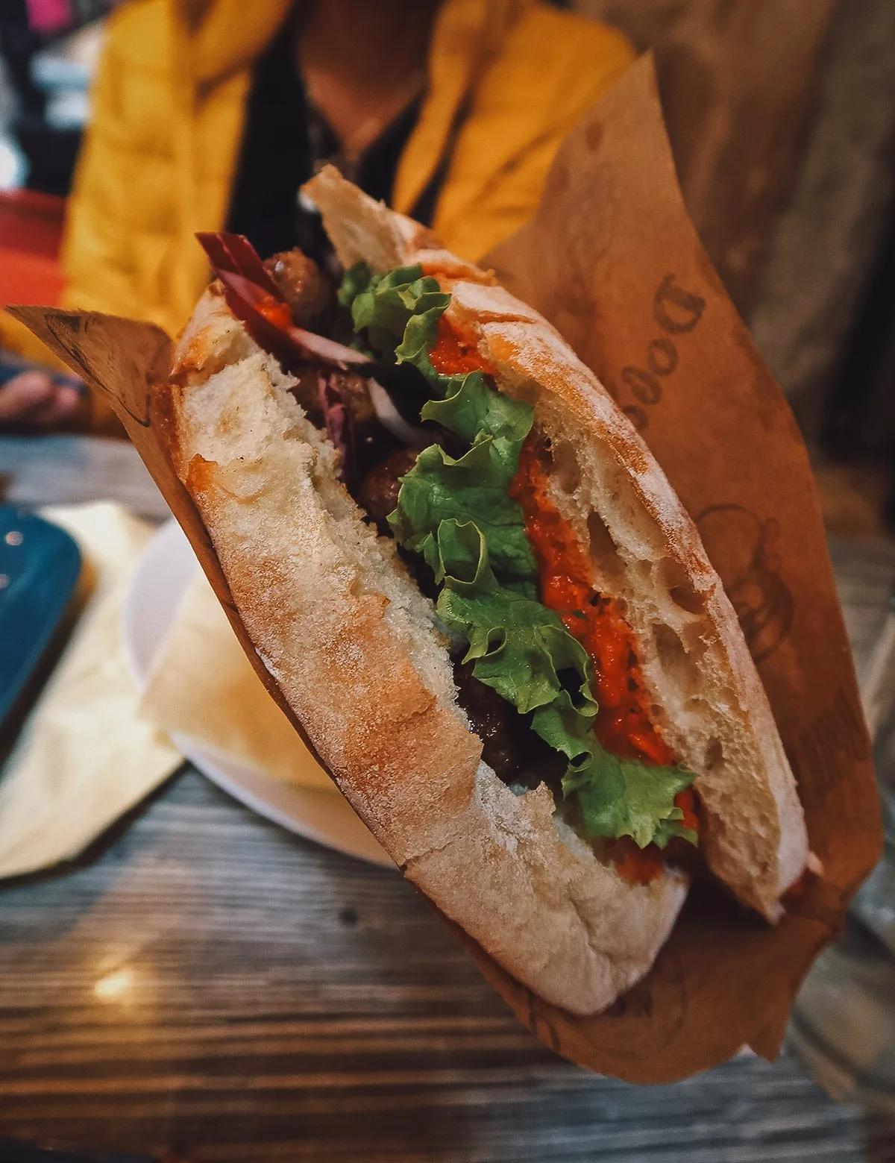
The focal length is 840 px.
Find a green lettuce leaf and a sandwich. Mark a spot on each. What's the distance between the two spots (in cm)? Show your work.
Green lettuce leaf: pixel (503, 567), depth ~ 19.1 cm
Sandwich: pixel (480, 598), depth ~ 18.1 cm
Offset across the image ~ 0.9 cm
Depth offset = 19.1 - 18.1 = 1.0 cm
Distance = sqrt(offset across the image**2 + depth offset**2) = sqrt(0.9**2 + 1.0**2) = 1.3 cm
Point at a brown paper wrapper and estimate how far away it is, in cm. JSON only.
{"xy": [739, 518], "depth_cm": 21.5}
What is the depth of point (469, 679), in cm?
18.2
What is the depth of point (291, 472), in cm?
17.6
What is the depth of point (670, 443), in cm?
22.0
